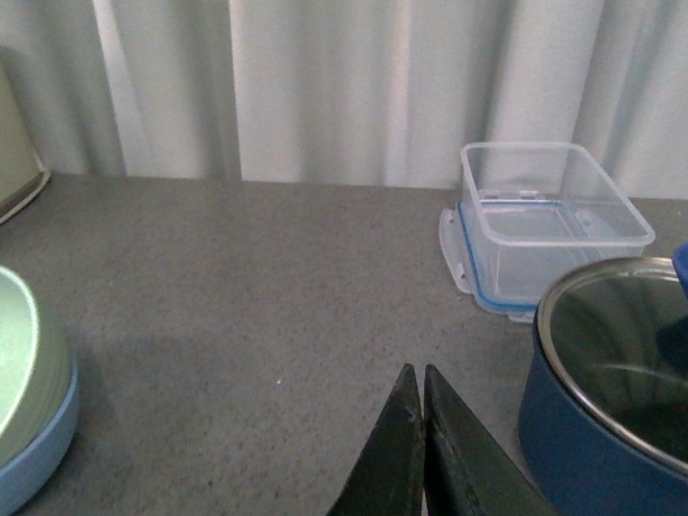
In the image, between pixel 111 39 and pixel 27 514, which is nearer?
pixel 27 514

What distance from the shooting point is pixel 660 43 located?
528 mm

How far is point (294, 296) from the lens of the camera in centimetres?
44.3

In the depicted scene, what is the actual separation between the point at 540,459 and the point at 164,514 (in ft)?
0.662

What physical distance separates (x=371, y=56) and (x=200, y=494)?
1.510 feet

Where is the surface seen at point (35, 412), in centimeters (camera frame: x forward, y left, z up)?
(24.1, 14.2, -7.1)

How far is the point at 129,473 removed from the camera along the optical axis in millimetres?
298

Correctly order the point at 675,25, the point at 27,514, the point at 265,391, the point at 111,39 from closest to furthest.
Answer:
the point at 27,514, the point at 265,391, the point at 675,25, the point at 111,39

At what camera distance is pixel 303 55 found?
565mm

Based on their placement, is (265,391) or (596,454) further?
(265,391)

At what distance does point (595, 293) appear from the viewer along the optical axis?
0.933 ft

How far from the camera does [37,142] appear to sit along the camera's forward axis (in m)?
0.645

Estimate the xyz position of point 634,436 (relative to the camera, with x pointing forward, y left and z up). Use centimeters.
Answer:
(20.3, -11.7, -7.2)

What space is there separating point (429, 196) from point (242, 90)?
0.802 feet

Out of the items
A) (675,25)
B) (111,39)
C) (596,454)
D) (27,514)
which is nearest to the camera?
(596,454)

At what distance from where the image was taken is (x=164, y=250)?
0.518m

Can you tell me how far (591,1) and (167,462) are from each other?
21.20 inches

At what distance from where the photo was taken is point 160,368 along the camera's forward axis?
1.219 ft

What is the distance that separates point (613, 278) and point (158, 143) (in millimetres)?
531

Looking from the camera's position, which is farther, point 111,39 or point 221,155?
point 221,155

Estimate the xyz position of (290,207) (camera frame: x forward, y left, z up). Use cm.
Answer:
(59.5, 6.0, 5.8)

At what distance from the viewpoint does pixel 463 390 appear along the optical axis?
34.8cm

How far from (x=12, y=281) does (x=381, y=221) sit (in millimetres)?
364
